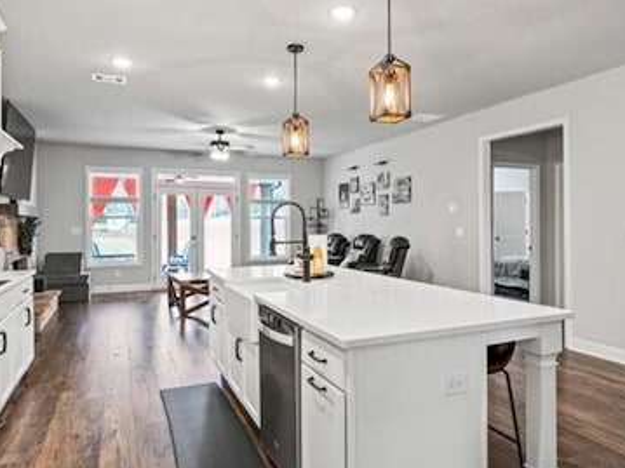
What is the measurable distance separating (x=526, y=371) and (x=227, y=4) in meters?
2.62

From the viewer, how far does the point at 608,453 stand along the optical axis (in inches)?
99.1

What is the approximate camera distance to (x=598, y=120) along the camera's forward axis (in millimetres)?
4232

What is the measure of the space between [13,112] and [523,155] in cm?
607

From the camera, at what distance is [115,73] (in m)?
4.45

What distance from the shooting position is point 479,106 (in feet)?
18.0

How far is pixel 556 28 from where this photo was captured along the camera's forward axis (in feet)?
10.8

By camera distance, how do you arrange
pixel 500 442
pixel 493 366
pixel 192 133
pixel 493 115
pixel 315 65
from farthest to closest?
pixel 192 133 > pixel 493 115 > pixel 315 65 > pixel 500 442 > pixel 493 366

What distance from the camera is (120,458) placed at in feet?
8.63

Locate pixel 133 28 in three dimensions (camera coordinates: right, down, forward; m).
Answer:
(-1.23, -1.42, 3.39)

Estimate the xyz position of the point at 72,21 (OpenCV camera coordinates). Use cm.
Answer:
(-159, -141, 329)

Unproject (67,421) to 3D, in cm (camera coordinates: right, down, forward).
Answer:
(-152, 117, 311)

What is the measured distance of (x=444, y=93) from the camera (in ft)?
16.1

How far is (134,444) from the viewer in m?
2.80

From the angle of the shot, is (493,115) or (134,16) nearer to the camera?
(134,16)

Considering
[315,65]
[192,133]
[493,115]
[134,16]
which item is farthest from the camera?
[192,133]

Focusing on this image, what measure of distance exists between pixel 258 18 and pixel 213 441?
2.62 m

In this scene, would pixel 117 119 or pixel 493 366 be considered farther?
pixel 117 119

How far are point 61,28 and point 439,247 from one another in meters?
4.86

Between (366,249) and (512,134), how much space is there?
3.20m

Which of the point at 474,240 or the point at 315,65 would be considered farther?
the point at 474,240

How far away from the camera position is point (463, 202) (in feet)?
19.5

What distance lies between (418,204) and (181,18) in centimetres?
449
